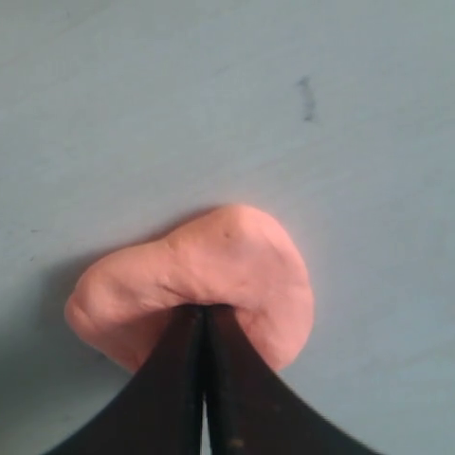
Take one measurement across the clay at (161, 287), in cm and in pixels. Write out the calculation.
Physical span ≈ 5.9 cm
Edges: (75, 289), (309, 286)
Apparent span = sqrt((309 - 75)^2 + (289 - 286)^2) = 234 px
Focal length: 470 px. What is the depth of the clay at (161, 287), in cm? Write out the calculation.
Depth = focal length * physical span / apparent span = 470 * 5.9 / 234 = 11.9 cm
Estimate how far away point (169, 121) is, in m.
0.108
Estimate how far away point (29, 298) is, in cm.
12.7
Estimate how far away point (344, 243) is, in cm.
12.5
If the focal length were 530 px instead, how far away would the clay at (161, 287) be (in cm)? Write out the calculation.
Depth = focal length * physical span / apparent span = 530 * 5.9 / 234 = 13.4 cm
